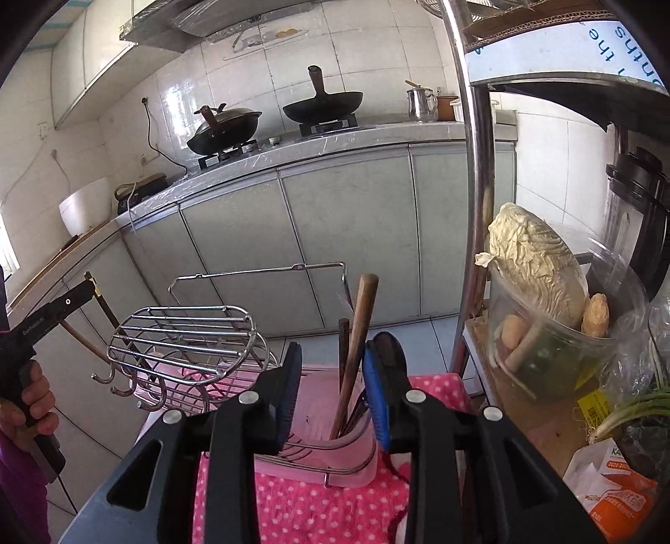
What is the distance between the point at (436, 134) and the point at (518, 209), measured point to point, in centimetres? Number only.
51.2
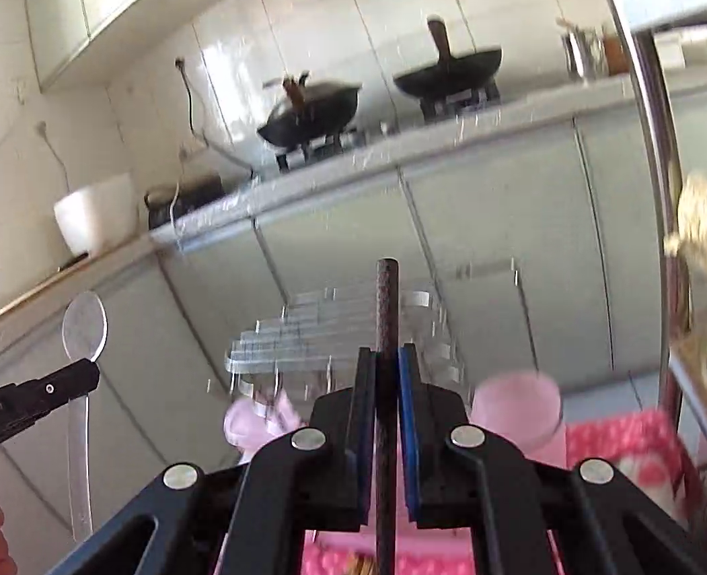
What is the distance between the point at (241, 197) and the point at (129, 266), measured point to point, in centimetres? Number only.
39.6
